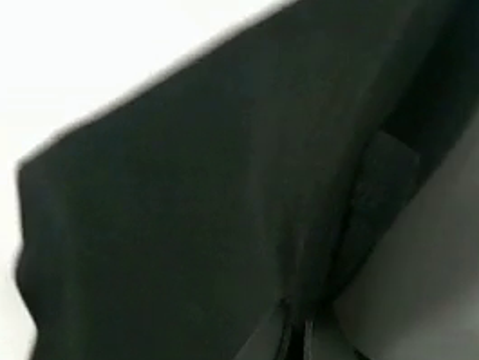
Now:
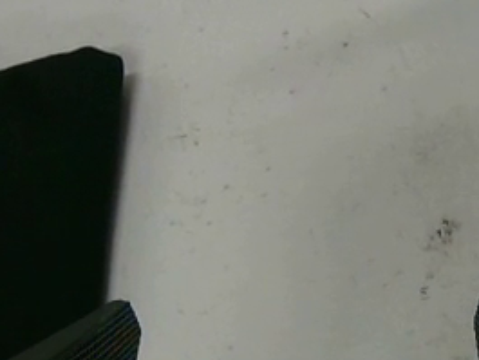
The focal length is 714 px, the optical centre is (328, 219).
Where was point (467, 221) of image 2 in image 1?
out of view
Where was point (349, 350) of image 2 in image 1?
out of view
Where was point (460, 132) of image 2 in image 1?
out of view
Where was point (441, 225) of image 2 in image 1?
out of view
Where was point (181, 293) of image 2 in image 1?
hidden
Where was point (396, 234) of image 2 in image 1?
out of view
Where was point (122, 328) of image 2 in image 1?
on the gripper
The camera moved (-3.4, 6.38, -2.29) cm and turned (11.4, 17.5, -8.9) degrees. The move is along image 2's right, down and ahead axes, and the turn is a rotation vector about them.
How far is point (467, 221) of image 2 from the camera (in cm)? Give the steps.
In image 1: out of view, so can't triangulate
Depth by eye ≈ 20.6 cm
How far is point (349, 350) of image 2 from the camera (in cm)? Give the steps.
In image 1: out of view, so can't triangulate
Depth by eye ≈ 21.9 cm
